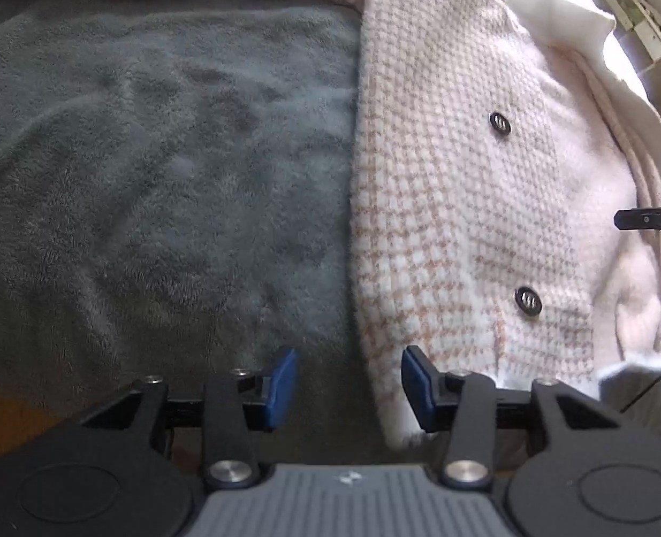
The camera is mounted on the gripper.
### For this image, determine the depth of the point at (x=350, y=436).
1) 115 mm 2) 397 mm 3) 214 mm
3

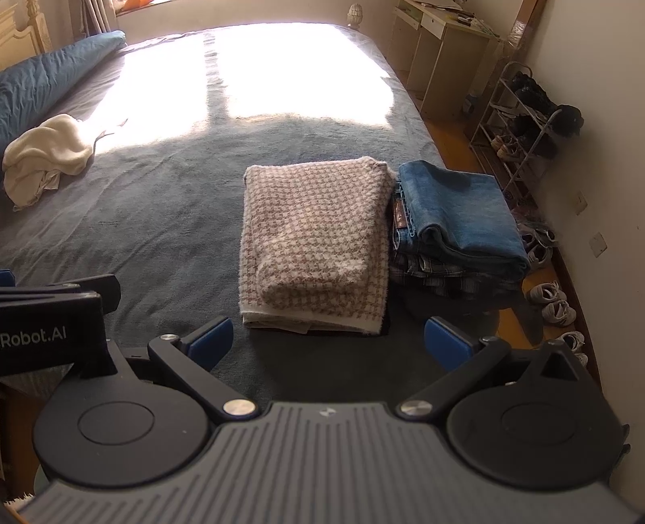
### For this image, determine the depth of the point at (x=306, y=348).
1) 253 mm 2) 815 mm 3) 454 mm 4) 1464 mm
3

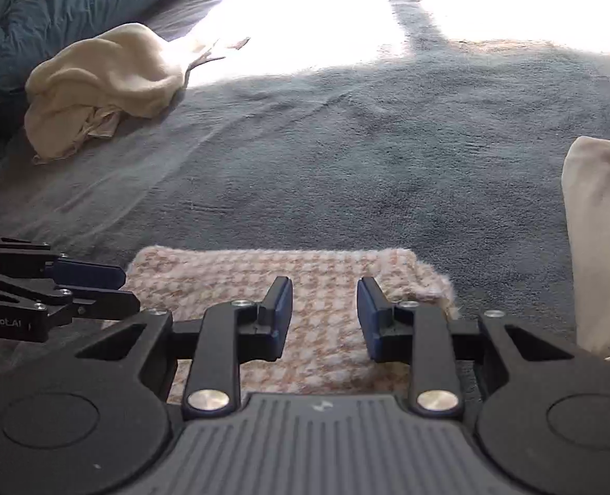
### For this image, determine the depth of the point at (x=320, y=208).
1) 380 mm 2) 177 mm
1

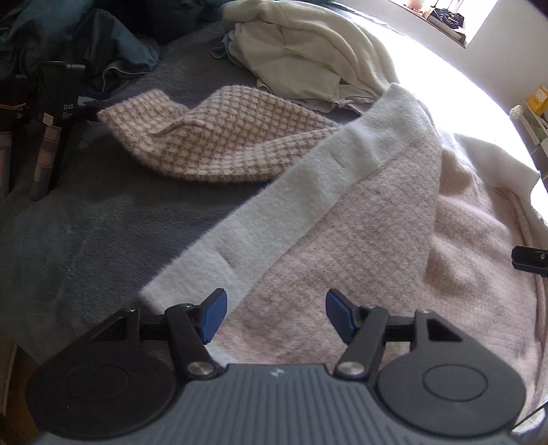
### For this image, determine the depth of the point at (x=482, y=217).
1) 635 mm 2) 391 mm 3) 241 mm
2

